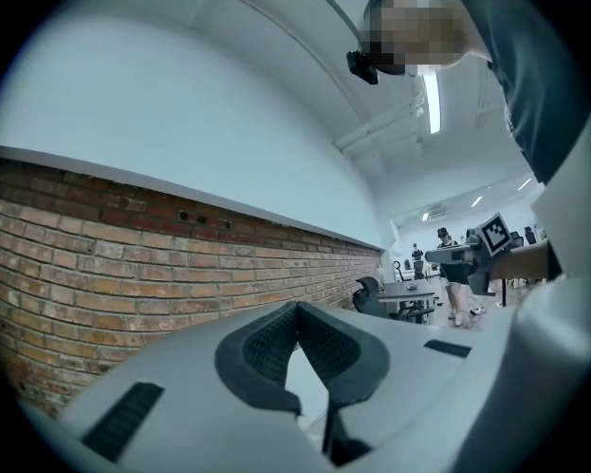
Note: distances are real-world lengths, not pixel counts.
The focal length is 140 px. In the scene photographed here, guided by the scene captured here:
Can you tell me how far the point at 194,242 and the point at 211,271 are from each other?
0.131 meters

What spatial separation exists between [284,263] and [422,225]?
556.0cm

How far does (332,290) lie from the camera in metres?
1.118

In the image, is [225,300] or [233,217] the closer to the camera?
[225,300]

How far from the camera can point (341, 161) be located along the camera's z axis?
68.34 inches

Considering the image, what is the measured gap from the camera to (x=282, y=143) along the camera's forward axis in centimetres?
83.8

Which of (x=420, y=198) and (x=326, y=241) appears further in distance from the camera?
(x=420, y=198)

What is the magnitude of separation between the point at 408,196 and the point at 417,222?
2.707 m

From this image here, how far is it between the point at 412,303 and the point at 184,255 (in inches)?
143.52

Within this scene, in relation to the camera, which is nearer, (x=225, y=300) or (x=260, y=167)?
(x=225, y=300)

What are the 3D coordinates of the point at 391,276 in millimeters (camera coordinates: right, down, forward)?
(1825, 773, 2401)

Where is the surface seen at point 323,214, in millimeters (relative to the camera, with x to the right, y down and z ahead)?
(204, -160, 1009)

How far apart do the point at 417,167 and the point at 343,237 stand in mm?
2725

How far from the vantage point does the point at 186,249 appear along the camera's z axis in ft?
1.543

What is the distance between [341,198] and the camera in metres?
1.348

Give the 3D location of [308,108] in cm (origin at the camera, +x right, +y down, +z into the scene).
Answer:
(16.9, -158.8, 142.9)

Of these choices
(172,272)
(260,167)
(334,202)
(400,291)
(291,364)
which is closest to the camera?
(172,272)

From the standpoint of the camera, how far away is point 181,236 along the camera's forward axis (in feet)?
1.528

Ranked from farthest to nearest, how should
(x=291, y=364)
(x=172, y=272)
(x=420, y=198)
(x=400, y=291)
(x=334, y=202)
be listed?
(x=420, y=198), (x=400, y=291), (x=334, y=202), (x=291, y=364), (x=172, y=272)

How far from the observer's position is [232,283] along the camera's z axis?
57.8 cm

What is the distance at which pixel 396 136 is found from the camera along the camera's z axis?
5.872 feet

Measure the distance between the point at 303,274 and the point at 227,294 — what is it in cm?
49.4

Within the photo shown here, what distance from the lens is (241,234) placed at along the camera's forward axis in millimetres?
662
